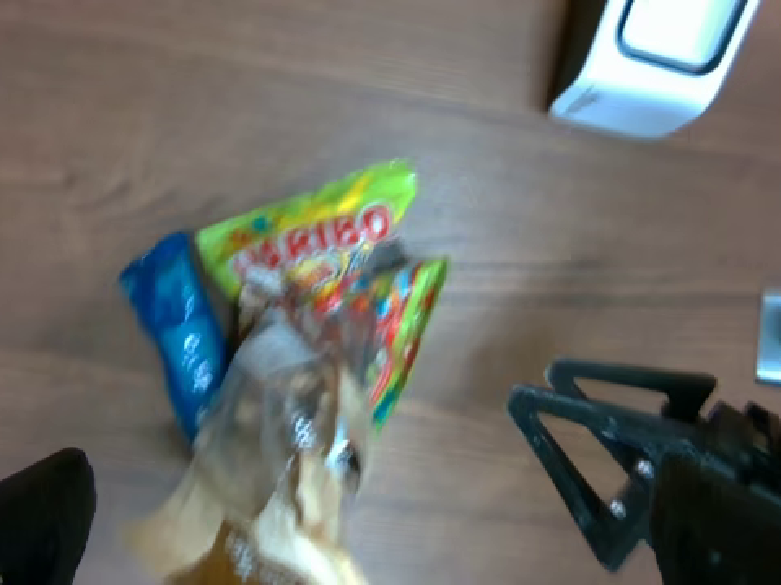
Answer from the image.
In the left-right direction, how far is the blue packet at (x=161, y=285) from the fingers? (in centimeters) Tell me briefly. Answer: Should be 11.6 cm left.
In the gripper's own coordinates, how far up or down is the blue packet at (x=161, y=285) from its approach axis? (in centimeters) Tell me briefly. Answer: It's 5.6 cm down in the gripper's frame.
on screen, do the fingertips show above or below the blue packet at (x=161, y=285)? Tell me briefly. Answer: The fingertips appear below the blue packet at (x=161, y=285) in the shot.
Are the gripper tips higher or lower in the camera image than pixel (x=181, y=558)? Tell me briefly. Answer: The gripper tips are higher in the camera image.
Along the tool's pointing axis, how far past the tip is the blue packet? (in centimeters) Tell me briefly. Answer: Something like 20.3 cm.
